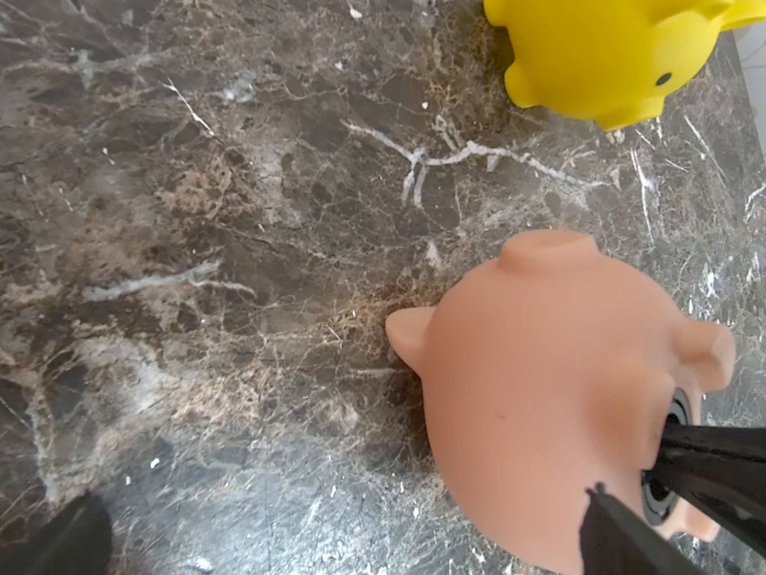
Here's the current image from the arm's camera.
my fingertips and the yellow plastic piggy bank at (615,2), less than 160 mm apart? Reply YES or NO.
NO.
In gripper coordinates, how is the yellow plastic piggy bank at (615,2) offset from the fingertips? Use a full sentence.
In the end effector's frame, the offset from the fingertips to the yellow plastic piggy bank at (615,2) is 13.5 cm right, 8.6 cm up and 19.9 cm forward.
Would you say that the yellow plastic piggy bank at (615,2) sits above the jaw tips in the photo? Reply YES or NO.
YES.
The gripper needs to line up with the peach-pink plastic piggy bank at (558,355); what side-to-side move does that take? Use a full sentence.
The lateral move that lines the hand up with the peach-pink plastic piggy bank at (558,355) is 7.1 cm right.
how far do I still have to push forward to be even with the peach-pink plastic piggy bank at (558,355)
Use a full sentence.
Moving straight along its axis, the tool tip reaches the level of the peach-pink plastic piggy bank at (558,355) after 6.3 cm.
